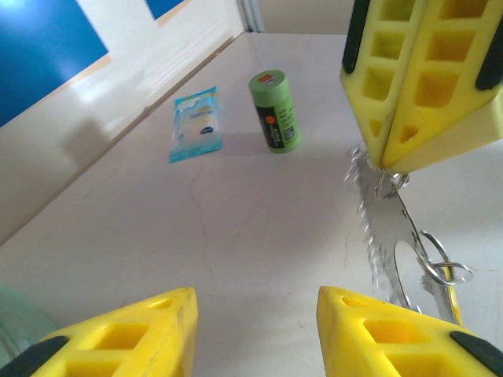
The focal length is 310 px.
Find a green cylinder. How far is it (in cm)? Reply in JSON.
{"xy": [269, 88], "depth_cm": 38.0}
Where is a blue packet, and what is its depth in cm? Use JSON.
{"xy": [196, 133], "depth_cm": 53.0}
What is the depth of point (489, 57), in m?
0.080
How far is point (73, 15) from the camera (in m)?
0.519
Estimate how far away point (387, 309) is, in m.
0.074
